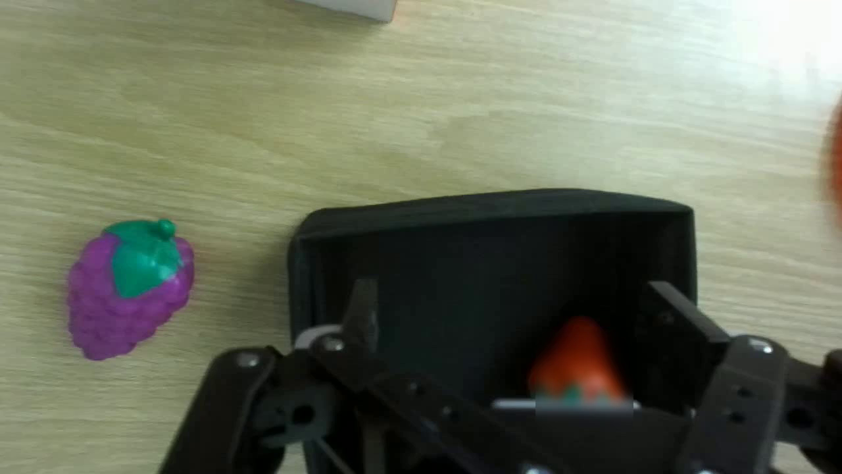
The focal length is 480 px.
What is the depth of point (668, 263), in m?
0.23
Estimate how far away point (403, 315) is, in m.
0.25
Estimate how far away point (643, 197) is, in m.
0.25
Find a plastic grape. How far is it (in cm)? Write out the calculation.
Pixel: (124, 295)
Opposite edges: (70, 330), (181, 239)
Size in pixels = √((181 - 70)² + (330 - 239)²) = 144 px
True size ≈ 6.2 cm
Depth = focal length × true size / size in pixels = 480 × 6.2 / 144 = 20.7 cm
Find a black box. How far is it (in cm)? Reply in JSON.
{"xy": [500, 205], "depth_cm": 21.4}
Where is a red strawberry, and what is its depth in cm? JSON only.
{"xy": [578, 361], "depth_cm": 24.2}
